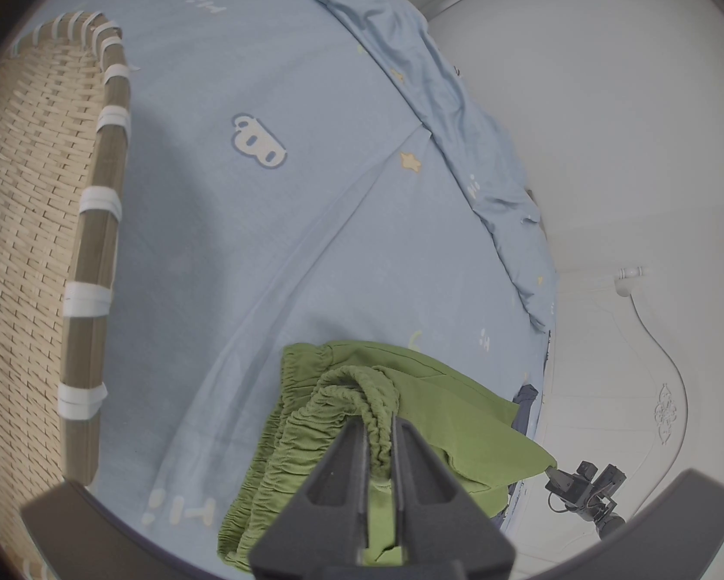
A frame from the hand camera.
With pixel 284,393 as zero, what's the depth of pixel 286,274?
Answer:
It's 2.4 cm deeper.
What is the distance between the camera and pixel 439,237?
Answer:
It's roughly 28.7 cm from the lens.
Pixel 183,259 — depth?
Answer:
11.1 cm from the camera.
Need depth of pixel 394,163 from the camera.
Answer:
About 24.6 cm from the camera.
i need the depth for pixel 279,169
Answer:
Somewhere near 15.6 cm.
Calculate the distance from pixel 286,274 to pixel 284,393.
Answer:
My estimate is 7.8 cm.
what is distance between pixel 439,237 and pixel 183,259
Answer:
It comes to 27.6 cm.
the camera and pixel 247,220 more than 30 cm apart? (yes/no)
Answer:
no
